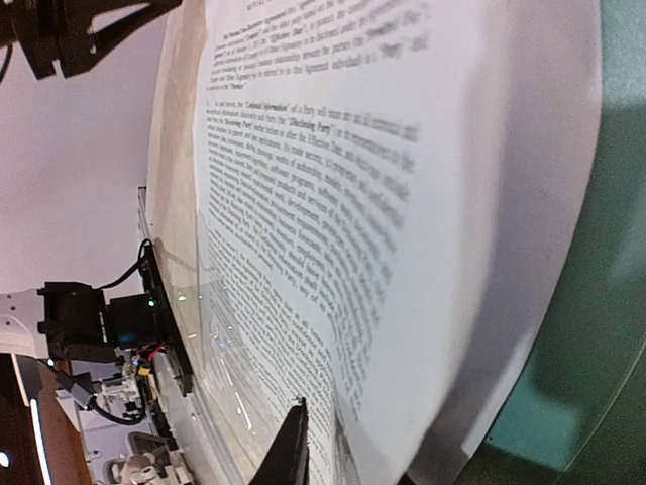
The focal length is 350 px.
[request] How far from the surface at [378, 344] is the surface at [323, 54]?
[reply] 8.8cm
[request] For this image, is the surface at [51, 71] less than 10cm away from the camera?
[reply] no
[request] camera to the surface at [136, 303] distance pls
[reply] 35.2cm
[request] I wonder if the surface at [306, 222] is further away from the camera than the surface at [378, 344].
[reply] yes
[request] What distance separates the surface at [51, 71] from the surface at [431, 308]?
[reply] 23.3cm
